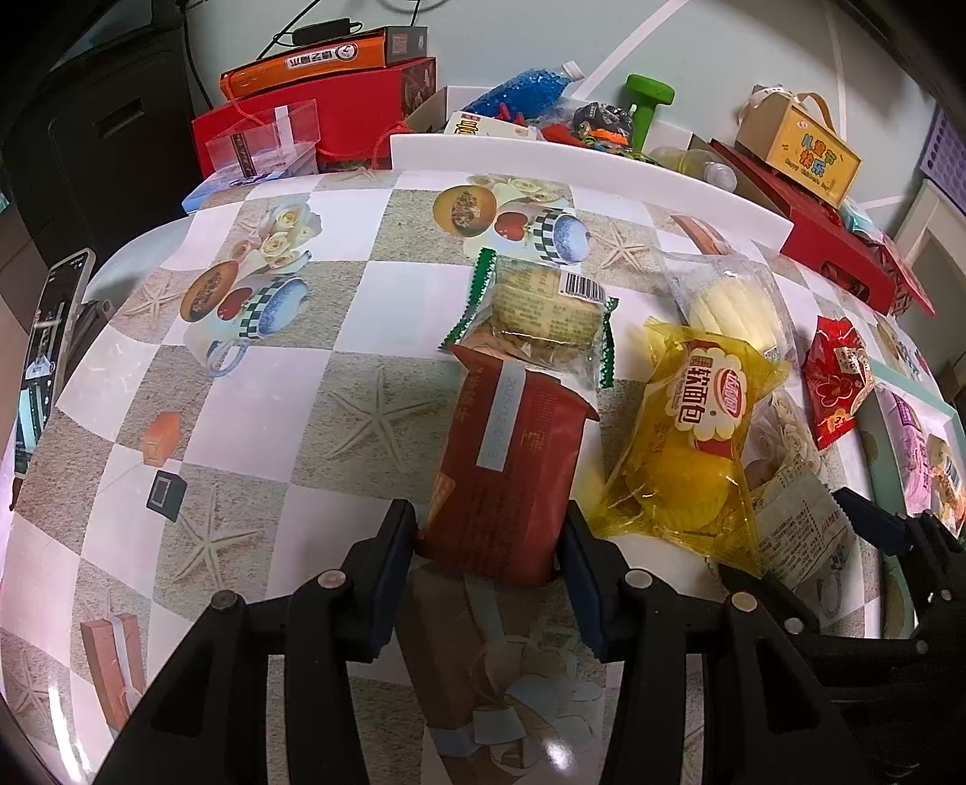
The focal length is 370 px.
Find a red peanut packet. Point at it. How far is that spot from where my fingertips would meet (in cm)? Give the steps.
Where the fingertips would meet: at (480, 512), depth ≈ 13.1 cm
Red peanut packet: at (501, 491), depth ≈ 10.4 cm
Forward = object depth − fingertip depth = 10.4 − 13.1 = -2.7 cm
Right of the fingertips ≈ 0.6 cm
Down from the fingertips ≈ -1.3 cm
Total distance = √(forward² + right² + down²) = √((-2.7)² + 0.6² + (-1.3)²) = 3.1 cm
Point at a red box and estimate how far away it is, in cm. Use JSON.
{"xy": [357, 121], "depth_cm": 30.1}
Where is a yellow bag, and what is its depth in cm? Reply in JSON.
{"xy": [679, 486], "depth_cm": 10.8}
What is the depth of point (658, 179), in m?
0.25
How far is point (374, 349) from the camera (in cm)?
16.4
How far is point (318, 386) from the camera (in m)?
0.15
